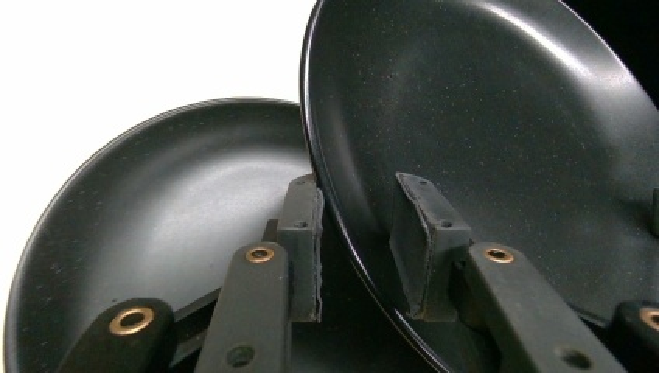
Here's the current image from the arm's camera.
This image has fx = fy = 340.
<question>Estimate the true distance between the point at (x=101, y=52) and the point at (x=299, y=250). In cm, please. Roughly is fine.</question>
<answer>They're about 26 centimeters apart.</answer>
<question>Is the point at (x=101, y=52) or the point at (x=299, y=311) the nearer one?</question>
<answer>Looks like the point at (x=299, y=311).</answer>
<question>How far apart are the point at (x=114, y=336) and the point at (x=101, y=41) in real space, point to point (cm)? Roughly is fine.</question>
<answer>I'd say 28 centimeters.</answer>
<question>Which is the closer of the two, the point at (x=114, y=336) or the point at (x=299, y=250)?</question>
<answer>Should be the point at (x=114, y=336).</answer>
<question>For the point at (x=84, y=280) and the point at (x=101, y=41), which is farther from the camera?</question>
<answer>The point at (x=101, y=41), by depth.</answer>
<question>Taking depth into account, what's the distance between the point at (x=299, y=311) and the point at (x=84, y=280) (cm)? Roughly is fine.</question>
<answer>About 12 centimeters.</answer>
